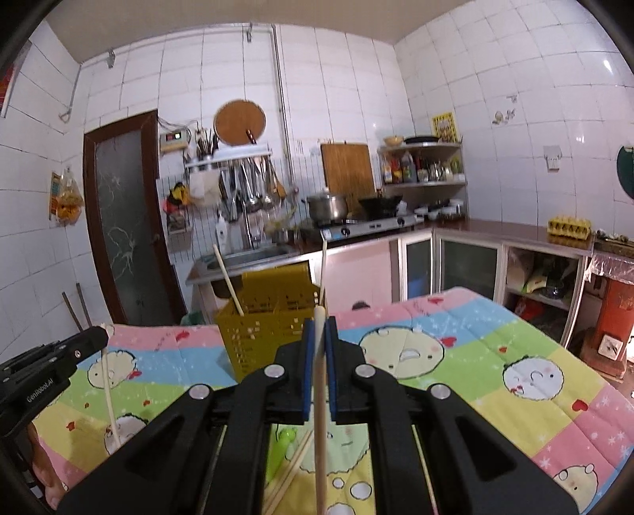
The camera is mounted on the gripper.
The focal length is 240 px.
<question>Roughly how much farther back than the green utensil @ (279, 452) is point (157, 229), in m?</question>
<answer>1.19 m.</answer>
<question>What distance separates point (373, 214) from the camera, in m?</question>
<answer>1.61 m.</answer>
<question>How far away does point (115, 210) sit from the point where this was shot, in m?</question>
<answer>1.25 m.</answer>
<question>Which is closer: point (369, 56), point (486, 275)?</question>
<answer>Point (486, 275).</answer>
